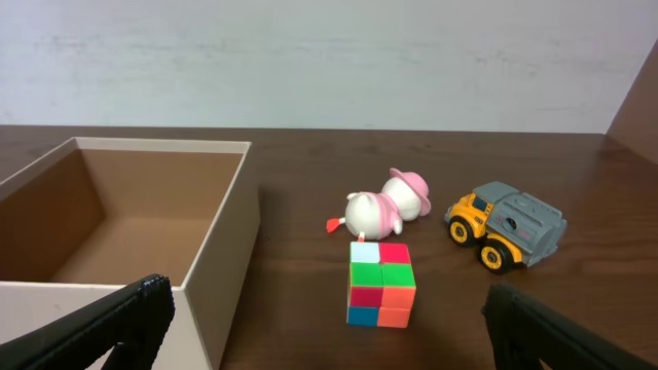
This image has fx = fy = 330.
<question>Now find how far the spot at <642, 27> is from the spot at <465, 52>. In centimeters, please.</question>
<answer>28 cm</answer>
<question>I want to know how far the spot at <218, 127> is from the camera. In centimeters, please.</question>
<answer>60 cm</answer>
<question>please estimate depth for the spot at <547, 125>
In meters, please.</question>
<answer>0.62 m</answer>
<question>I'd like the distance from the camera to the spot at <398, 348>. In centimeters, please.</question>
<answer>26 cm</answer>
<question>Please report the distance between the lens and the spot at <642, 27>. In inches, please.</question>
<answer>21 in</answer>
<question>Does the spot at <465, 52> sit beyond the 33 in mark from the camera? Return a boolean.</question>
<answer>False</answer>
